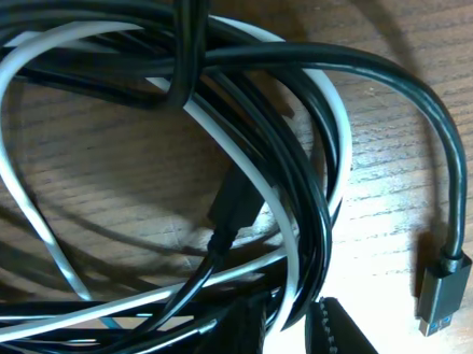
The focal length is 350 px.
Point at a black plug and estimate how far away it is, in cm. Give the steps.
Position in the image: (442, 296)
Endpoints: (422, 288), (461, 299)
Span in pixels = √((461 − 422)² + (299 − 288)²) = 41 px
Real span ≈ 1.5 cm
Depth = focal length × real span / span in pixels = 350 × 1.5 / 41 = 12.8 cm
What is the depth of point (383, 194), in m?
0.113
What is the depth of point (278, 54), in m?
0.076
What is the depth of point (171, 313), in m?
0.111
